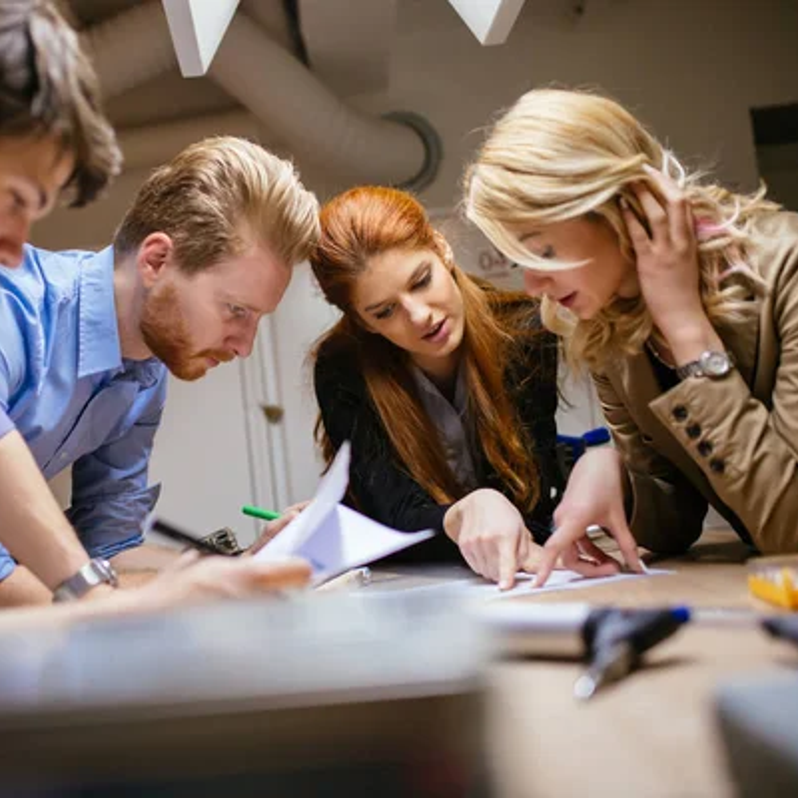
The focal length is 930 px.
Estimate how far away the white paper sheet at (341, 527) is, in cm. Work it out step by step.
Opposite edges: (255, 556), (349, 467)
True size: about 10.2 cm
Size in the image = sqrt((349 - 255)^2 + (556 - 467)^2) = 129 px
Depth = focal length * true size / size in the image = 930 * 10.2 / 129 = 73.5 cm
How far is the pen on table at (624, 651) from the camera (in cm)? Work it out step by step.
Opposite edges: (578, 698), (684, 606)
True size: about 8.2 cm
Size in the image = sqrt((684 - 578)^2 + (698 - 606)^2) = 140 px
Depth = focal length * true size / size in the image = 930 * 8.2 / 140 = 54.5 cm
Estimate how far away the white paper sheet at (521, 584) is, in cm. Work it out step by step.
Opposite edges: (358, 570), (671, 570)
True size: about 33.4 cm
Size in the image = 671 - 358 = 313 px
Depth = focal length * true size / size in the image = 930 * 33.4 / 313 = 99.2 cm
